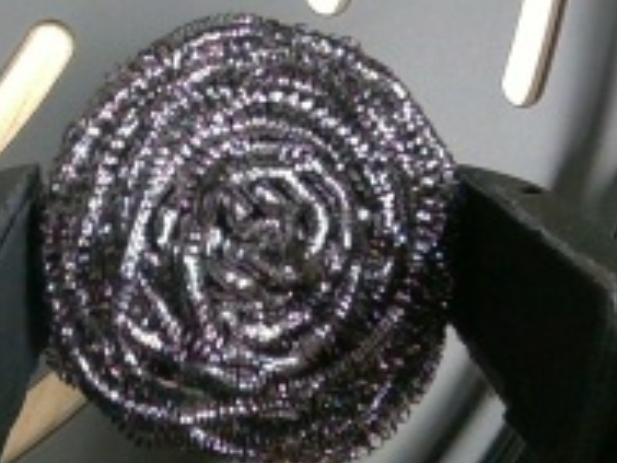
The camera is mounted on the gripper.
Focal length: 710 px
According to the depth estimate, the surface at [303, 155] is 8.0 cm from the camera.
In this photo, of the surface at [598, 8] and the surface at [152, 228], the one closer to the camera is the surface at [152, 228].
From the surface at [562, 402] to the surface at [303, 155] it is 3.7 cm.
